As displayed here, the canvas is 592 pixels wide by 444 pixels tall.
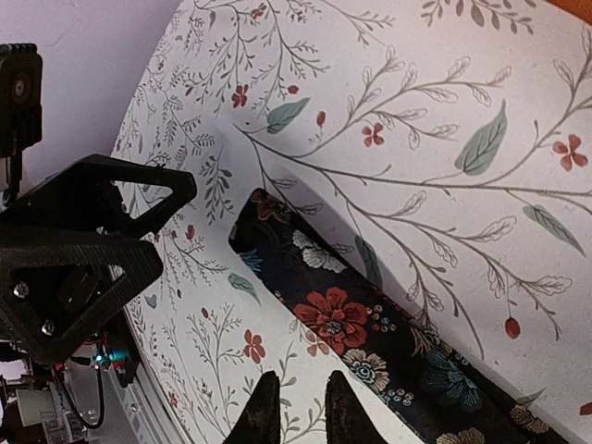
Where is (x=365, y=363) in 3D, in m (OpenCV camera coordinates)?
(0.027, 0.057, 0.114)

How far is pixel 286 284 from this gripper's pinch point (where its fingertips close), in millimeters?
49

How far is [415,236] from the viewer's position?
0.12 metres

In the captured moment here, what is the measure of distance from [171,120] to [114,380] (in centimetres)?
32.3

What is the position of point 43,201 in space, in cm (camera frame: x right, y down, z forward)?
(-13.3, -1.0, 12.8)

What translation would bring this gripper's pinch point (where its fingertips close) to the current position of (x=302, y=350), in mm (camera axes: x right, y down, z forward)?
(1, 14, 59)

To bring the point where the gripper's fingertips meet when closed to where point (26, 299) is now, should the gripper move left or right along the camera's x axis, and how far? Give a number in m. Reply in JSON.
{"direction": "left", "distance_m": 0.115}

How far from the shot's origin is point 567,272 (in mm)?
83

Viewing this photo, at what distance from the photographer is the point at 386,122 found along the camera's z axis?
0.14 m

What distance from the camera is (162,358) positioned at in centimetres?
24.3

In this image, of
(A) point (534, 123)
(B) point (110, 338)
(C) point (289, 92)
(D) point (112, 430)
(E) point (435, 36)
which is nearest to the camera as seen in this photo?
(A) point (534, 123)

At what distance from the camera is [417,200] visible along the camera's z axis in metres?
0.12

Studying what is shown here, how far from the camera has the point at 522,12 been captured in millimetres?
94

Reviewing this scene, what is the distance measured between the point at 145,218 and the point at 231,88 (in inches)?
4.33

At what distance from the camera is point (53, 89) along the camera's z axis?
1.066 feet

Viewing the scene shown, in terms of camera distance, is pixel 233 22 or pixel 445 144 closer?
pixel 445 144

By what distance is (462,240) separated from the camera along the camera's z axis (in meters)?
0.11

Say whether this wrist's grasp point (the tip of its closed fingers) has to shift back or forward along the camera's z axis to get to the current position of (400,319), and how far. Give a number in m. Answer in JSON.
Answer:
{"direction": "forward", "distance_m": 0.021}

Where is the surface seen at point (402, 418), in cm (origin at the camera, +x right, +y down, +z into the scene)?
(4.2, 7.9, 10.4)

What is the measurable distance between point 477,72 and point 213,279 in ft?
0.63

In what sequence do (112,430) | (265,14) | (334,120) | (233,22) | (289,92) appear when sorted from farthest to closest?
(112,430) → (233,22) → (265,14) → (289,92) → (334,120)

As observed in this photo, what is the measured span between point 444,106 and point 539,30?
59 millimetres

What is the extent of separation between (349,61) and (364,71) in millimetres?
13

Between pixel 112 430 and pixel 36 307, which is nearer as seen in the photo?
pixel 36 307

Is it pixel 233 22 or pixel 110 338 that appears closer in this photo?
pixel 233 22

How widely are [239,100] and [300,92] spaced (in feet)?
0.18

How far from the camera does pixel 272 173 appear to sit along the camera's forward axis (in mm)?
177
